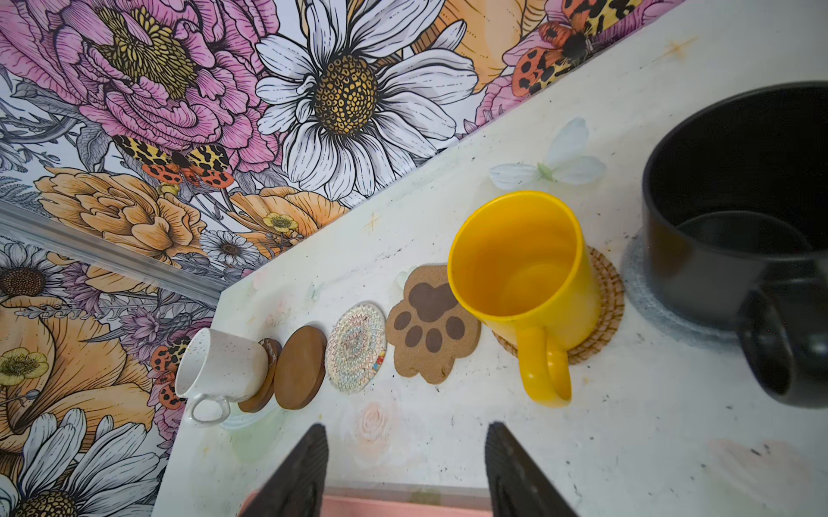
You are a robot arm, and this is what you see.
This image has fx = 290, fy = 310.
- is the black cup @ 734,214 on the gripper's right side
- yes
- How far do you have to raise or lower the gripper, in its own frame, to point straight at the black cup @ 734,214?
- 0.036 m up.
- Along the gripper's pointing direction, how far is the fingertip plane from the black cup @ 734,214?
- Approximately 0.119 m.
